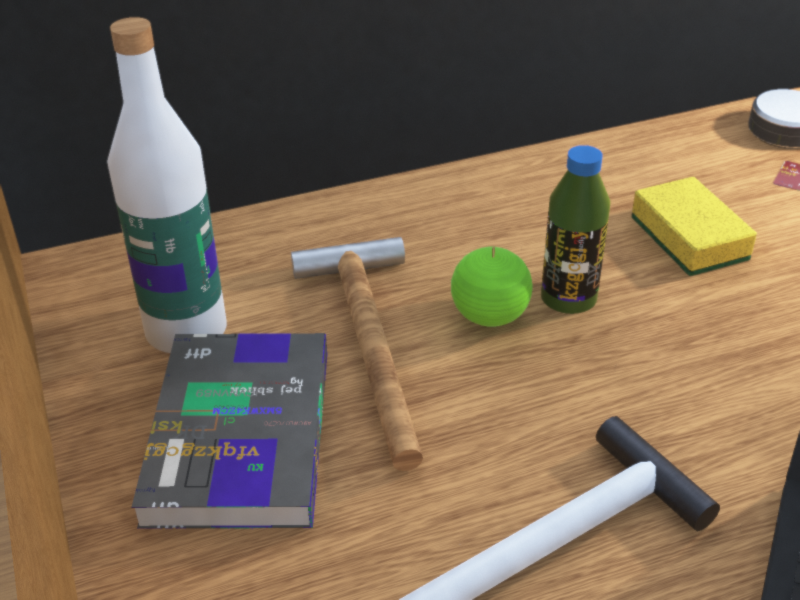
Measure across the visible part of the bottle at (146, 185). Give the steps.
Physical size ≈ 7.4 cm
Opposite edges: (114, 192), (203, 173)
Size in the image = sqrt((203 - 114)^2 + (192 - 173)^2) = 91 px
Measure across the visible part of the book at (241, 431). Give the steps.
Physical size ≈ 13.6 cm
Opposite edges: (151, 431), (320, 431)
Size in the image = 320 - 151 = 169 px
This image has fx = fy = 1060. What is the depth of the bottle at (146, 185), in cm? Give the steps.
Distance = focal length * physical size / size in the image = 1060 * 7.4 / 91 = 86.2 cm
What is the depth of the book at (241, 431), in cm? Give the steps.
Distance = focal length * physical size / size in the image = 1060 * 13.6 / 169 = 85.3 cm
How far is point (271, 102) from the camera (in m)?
1.30
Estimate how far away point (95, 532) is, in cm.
81.3
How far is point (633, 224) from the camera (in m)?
1.12
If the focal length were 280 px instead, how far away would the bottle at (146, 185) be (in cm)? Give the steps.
Distance = focal length * physical size / size in the image = 280 * 7.4 / 91 = 22.8 cm
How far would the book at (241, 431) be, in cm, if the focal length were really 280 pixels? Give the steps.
Distance = focal length * physical size / size in the image = 280 * 13.6 / 169 = 22.5 cm
